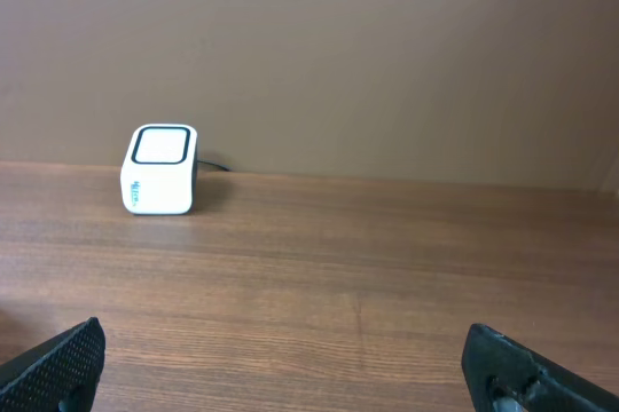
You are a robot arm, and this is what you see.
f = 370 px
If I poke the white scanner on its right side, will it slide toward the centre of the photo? No
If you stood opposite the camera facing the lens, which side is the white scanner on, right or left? Right
